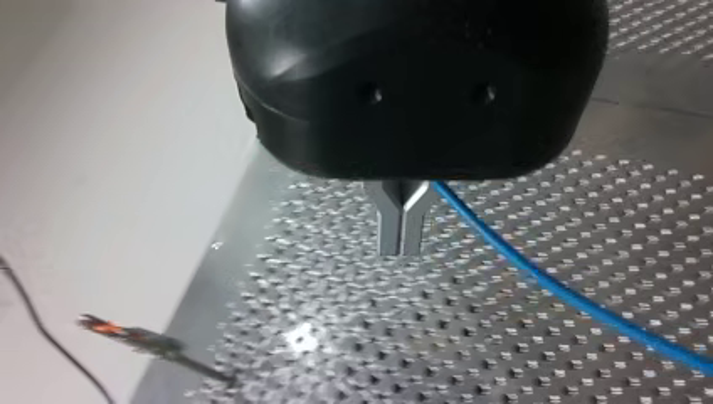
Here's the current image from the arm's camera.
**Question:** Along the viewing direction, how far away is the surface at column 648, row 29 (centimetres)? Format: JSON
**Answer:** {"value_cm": 52.0}

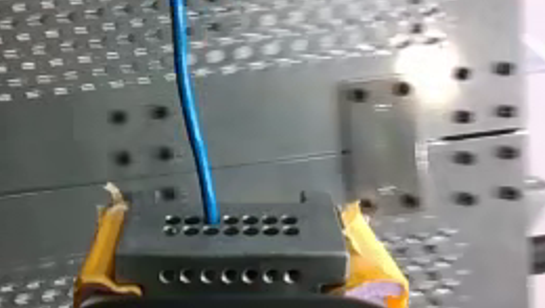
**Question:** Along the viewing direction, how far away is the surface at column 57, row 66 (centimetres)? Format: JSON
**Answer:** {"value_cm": 43.2}

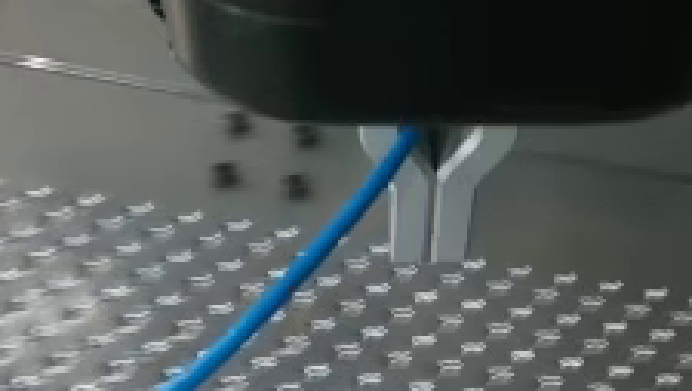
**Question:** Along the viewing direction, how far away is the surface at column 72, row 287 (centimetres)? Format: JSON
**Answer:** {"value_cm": 35.1}

